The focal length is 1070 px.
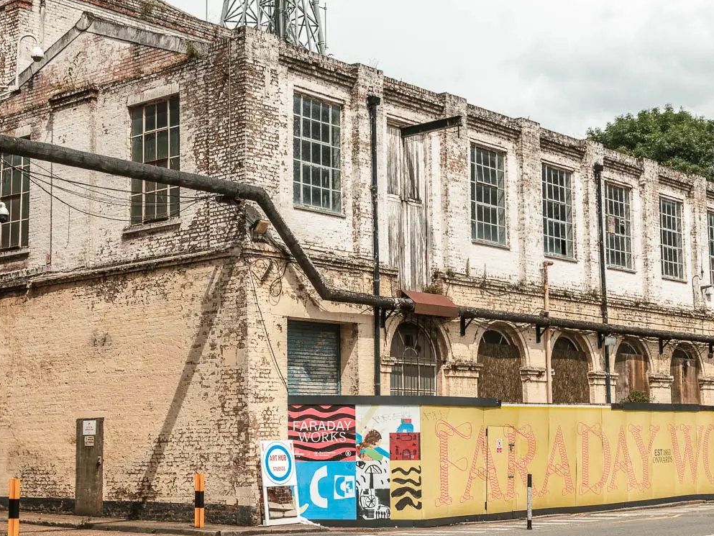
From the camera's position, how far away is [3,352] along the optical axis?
23988mm

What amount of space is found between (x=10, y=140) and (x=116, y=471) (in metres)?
8.24

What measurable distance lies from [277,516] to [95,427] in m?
4.82

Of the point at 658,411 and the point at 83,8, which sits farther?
the point at 83,8

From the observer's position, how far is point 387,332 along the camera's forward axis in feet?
74.3

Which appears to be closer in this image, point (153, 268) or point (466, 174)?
point (153, 268)

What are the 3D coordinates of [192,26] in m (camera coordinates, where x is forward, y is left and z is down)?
(31.50, 4.83, -7.07)

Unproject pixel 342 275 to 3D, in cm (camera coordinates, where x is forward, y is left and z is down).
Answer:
(2189, 29, 15)

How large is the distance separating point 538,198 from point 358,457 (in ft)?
33.4

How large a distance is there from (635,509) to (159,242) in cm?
1233

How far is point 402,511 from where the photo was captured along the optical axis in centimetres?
2002

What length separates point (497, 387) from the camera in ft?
84.2

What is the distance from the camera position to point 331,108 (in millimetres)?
22557

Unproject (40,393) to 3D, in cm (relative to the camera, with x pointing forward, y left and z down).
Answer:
(2305, 679, 270)

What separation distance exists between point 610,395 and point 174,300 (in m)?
13.2

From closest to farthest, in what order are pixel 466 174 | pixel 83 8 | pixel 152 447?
pixel 152 447 → pixel 466 174 → pixel 83 8

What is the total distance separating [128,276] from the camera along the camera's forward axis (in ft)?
71.5

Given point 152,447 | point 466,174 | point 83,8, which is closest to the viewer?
point 152,447

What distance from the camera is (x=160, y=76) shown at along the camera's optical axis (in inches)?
865

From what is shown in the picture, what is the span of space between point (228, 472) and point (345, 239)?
5.49m

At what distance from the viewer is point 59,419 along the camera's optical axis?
889 inches

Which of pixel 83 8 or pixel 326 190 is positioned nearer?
pixel 326 190

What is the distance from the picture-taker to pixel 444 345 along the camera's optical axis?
2418 centimetres
